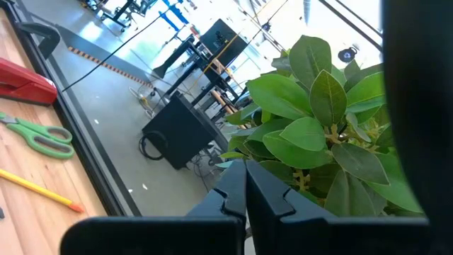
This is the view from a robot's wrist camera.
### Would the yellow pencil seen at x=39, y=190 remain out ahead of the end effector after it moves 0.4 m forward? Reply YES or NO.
NO

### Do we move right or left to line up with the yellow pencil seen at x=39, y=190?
left

